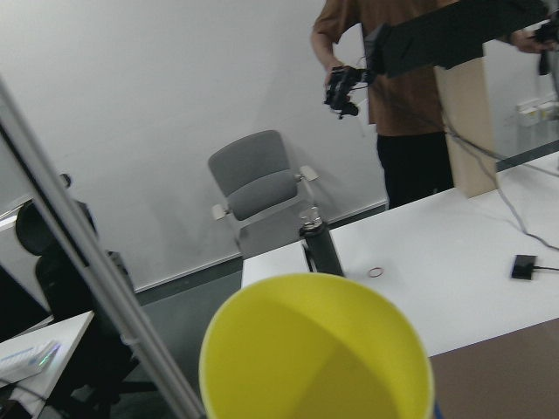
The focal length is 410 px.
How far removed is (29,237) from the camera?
1.521 metres

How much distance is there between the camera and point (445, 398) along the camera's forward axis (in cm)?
61.4

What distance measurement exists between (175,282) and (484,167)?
7.817 feet

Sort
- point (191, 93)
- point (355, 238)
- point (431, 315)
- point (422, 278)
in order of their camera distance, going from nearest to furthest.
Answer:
point (431, 315), point (422, 278), point (355, 238), point (191, 93)

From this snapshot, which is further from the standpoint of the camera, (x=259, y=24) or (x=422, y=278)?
(x=259, y=24)

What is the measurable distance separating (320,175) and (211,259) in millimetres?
1001

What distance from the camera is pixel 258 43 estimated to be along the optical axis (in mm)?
2298

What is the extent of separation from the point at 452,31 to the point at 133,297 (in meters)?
0.978

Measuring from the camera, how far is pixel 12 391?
1.222 meters

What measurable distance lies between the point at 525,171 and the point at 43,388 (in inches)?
62.61

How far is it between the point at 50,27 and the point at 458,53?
2168 mm

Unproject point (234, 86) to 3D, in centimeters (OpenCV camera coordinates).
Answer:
(-26.7, -73.7, 240.1)

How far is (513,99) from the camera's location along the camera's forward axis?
251.8cm

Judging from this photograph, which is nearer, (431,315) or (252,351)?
(252,351)

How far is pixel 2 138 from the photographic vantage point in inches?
18.84

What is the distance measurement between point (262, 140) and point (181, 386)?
1.902 metres

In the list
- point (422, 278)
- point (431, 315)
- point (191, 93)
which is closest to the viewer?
point (431, 315)

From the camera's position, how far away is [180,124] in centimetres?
249.2

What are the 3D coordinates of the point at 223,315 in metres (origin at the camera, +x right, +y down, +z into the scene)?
(-0.022, 0.041, 0.160)

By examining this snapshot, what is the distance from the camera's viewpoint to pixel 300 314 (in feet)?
0.585

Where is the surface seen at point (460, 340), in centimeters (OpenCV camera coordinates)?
(36.2, 26.0, 81.0)

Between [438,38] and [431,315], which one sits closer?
[431,315]

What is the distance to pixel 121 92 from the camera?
94.16 inches
